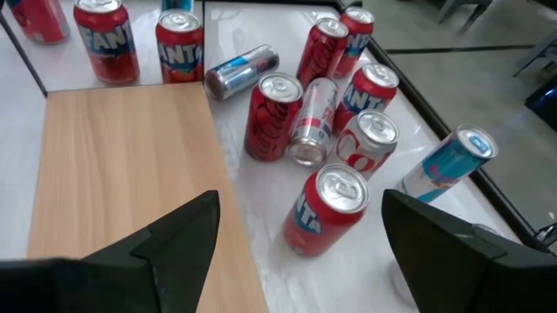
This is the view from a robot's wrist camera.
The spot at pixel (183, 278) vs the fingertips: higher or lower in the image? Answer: Lower
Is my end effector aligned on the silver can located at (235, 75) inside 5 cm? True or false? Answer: False
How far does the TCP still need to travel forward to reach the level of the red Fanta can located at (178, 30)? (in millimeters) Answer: 305
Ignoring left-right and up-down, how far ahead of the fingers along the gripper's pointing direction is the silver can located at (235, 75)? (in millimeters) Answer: 378
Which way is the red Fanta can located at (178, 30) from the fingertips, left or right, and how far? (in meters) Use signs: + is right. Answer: -0.139
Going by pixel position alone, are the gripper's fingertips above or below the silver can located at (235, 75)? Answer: Below
